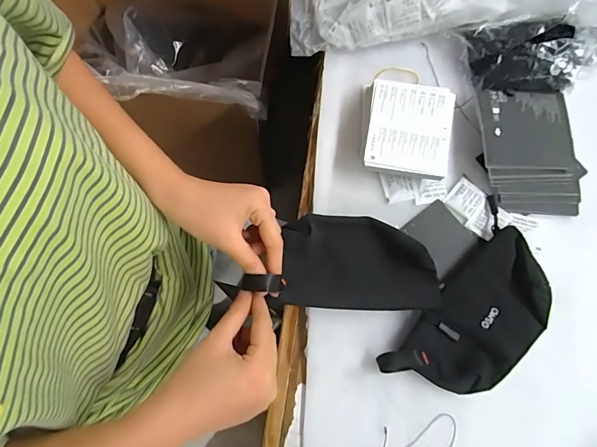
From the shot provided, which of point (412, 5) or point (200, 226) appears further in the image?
point (412, 5)

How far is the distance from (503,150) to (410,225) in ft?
0.437

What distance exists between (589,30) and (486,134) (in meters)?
0.208

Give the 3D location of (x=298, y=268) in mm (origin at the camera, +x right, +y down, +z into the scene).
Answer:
(-1, 42, 359)

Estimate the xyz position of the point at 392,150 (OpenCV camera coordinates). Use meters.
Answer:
(0.105, -0.083, 0.449)

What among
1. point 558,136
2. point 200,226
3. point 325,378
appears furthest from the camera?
point 558,136

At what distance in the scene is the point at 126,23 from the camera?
925 millimetres

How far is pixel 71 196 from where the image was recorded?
0.225 metres

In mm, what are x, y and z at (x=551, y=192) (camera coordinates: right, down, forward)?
(291, -37, 477)

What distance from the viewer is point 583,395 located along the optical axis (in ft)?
1.486

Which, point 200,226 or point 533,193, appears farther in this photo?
point 533,193

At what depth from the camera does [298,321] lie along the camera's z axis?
17.42 inches

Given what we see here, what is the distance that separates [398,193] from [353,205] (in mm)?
56

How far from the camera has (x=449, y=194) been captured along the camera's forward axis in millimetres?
477

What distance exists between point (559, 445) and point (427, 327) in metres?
0.187

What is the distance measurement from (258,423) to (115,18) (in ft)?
3.799

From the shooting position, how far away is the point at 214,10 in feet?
3.307

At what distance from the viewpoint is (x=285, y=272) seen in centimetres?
35.5

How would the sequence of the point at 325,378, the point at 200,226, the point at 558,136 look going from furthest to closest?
the point at 558,136
the point at 325,378
the point at 200,226

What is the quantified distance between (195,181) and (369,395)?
0.962ft

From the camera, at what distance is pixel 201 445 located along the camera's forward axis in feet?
1.603

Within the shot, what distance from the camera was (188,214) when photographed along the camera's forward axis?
31.7cm

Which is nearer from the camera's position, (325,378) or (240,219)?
(240,219)
